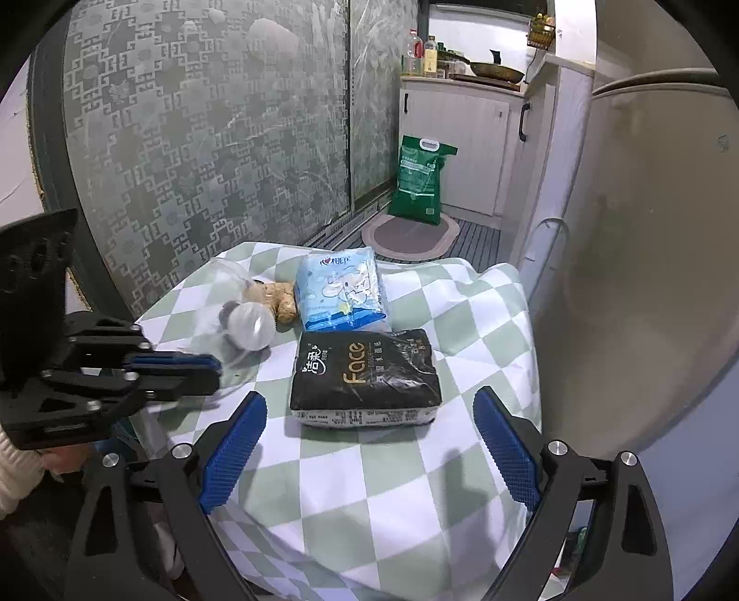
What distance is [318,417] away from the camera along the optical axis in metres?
0.126

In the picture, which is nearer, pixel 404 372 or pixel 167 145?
pixel 404 372

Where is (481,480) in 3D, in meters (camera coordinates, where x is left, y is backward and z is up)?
(-0.052, -0.106, -0.078)

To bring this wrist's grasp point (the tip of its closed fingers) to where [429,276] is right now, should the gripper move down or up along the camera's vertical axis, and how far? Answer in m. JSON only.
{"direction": "up", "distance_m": 0.064}

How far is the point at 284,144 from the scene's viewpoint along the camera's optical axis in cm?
65.3

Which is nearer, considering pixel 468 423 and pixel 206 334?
pixel 468 423

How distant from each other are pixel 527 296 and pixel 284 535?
606mm

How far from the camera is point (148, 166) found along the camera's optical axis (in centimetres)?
34.7

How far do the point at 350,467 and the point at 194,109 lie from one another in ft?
2.081

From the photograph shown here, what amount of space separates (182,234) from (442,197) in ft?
4.091

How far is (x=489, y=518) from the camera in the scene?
0.296ft

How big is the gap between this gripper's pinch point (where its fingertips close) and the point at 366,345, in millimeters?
30

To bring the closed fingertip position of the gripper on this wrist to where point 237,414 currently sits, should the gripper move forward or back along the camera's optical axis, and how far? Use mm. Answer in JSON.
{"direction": "back", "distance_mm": 38}

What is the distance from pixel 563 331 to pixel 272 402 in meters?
0.361

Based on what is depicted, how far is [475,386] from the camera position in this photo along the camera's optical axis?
14.8 cm

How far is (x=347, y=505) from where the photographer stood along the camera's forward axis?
0.327 ft

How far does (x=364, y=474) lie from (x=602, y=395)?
20.2 centimetres

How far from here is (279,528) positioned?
9.0 centimetres

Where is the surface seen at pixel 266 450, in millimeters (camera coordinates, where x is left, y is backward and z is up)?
(50, -119, -67)

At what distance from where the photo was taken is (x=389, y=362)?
0.459 ft

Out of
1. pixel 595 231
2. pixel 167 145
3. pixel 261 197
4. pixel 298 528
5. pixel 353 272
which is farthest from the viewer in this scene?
pixel 261 197

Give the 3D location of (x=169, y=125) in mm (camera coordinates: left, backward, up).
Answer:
(374, -344, 349)

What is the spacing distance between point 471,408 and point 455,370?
0.029 meters

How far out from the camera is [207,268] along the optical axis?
236 mm

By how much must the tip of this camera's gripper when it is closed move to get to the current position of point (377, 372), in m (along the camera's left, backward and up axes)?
(-0.003, -0.005, 0.007)

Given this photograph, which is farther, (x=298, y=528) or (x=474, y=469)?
(x=474, y=469)

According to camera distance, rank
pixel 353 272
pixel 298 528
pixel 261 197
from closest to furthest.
pixel 298 528 → pixel 353 272 → pixel 261 197
